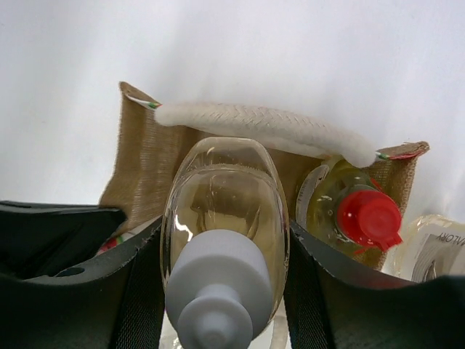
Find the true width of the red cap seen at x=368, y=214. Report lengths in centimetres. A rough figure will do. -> 3 cm
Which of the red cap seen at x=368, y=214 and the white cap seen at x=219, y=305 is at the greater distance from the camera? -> the red cap
